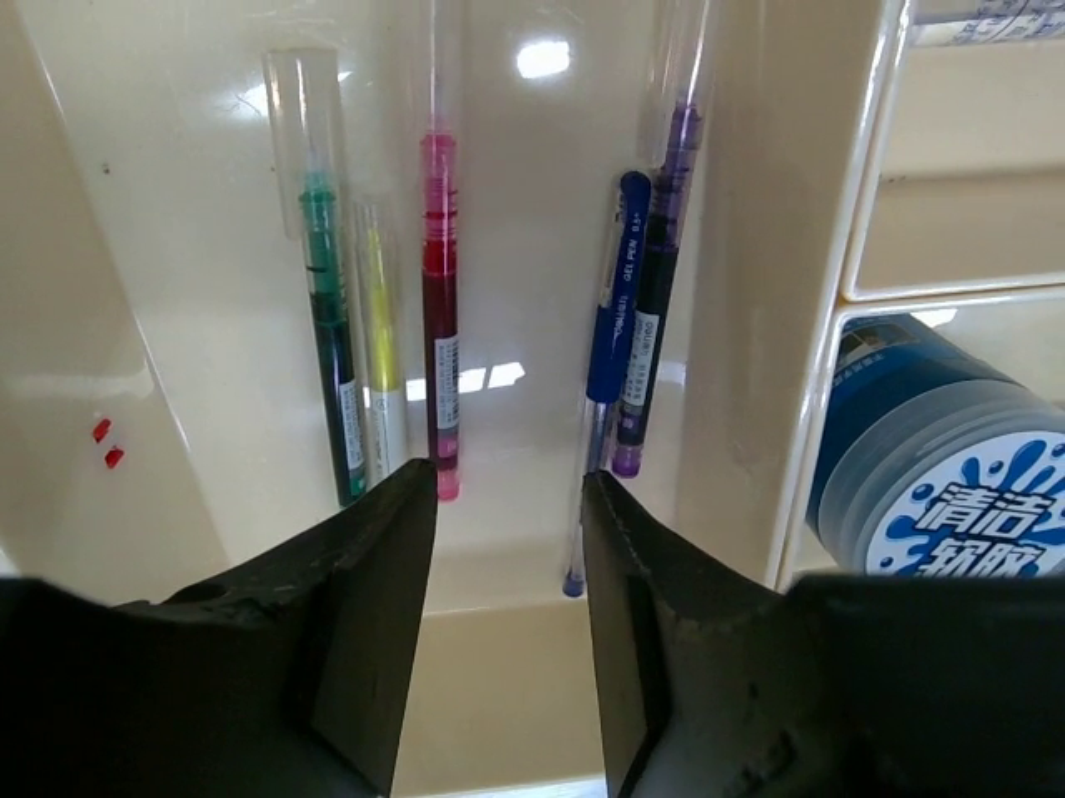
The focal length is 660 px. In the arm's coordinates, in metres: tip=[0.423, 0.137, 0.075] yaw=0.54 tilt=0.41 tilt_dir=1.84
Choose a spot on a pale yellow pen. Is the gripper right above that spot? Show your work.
Pale yellow pen: at (386, 381)
Spot straight below the gripper: (493, 375)
Gap right in the image ≈ -0.031 m
Gap up in the image ≈ 0.000 m
Image right, in the arm's axes = (cos(yaw), sin(yaw)) = (cos(0.54), sin(0.54)) = (0.858, 0.514)
Image up, in the arm's axes = (-sin(yaw), cos(yaw)) = (-0.514, 0.858)
Move = gap right × image right + gap up × image up = -0.031 × (0.858, 0.514) + 0.000 × (-0.514, 0.858) = (-0.027, -0.016) m
Goal = tip + move = (0.423, 0.137) + (-0.027, -0.016) = (0.396, 0.121) m
Length of the move = √((-0.027)² + (-0.016)²) = 0.031 m
Lined up (within 0.02 m)? 0.031 ≥ 0.02, so no
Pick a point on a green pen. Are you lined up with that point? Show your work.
Green pen: at (302, 75)
Spot straight below the gripper: (493, 375)
Gap right in the image ≈ -0.042 m
Gap up in the image ≈ 0.081 m
Image right, in the arm's axes = (cos(yaw), sin(yaw)) = (cos(0.54), sin(0.54)) = (0.858, 0.514)
Image up, in the arm's axes = (-sin(yaw), cos(yaw)) = (-0.514, 0.858)
Move = gap right × image right + gap up × image up = -0.042 × (0.858, 0.514) + 0.081 × (-0.514, 0.858) = (-0.078, 0.048) m
Goal = tip + move = (0.423, 0.137) + (-0.078, 0.048) = (0.345, 0.185) m
Length of the move = √((-0.078)² + 0.048²) = 0.092 m
Lined up (within 0.02 m)? 0.092 ≥ 0.02, so no
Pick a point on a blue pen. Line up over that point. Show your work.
Blue pen: at (611, 339)
Spot straight below the gripper: (493, 375)
Gap right in the image ≈ 0.035 m
Gap up in the image ≈ 0.013 m
Image right, in the arm's axes = (cos(yaw), sin(yaw)) = (cos(0.54), sin(0.54)) = (0.858, 0.514)
Image up, in the arm's axes = (-sin(yaw), cos(yaw)) = (-0.514, 0.858)
Move = gap right × image right + gap up × image up = 0.035 × (0.858, 0.514) + 0.013 × (-0.514, 0.858) = (0.023, 0.029) m
Goal = tip + move = (0.423, 0.137) + (0.023, 0.029) = (0.446, 0.166) m
Length of the move = √(0.023² + 0.029²) = 0.037 m
Lined up to begin with (within 0.02 m)? 0.037 ≥ 0.02, so no
